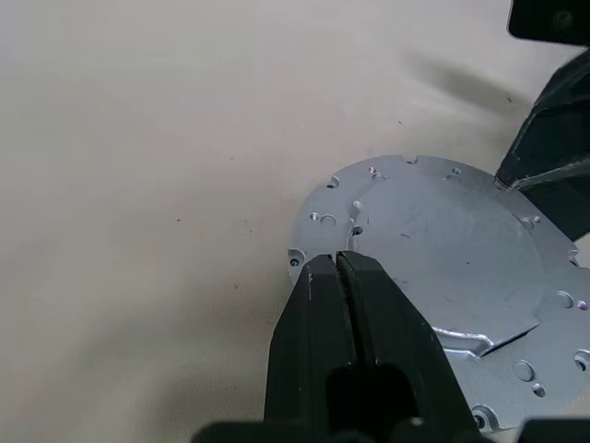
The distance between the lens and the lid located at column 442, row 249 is 11.5 centimeters.
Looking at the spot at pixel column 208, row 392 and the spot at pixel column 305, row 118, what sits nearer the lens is the spot at pixel column 208, row 392.
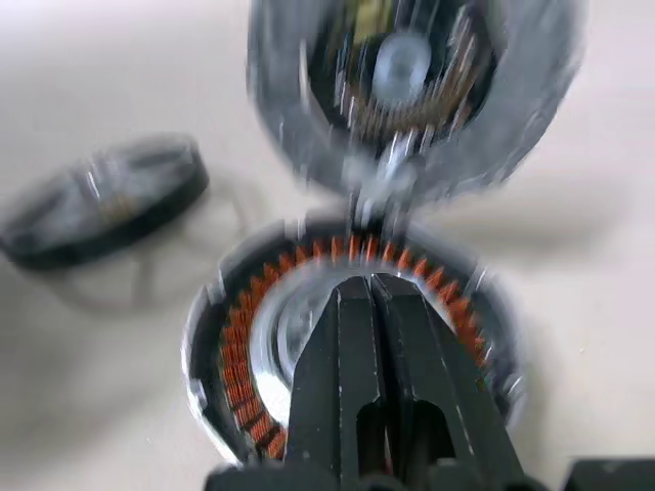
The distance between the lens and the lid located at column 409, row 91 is 11.8 centimeters.
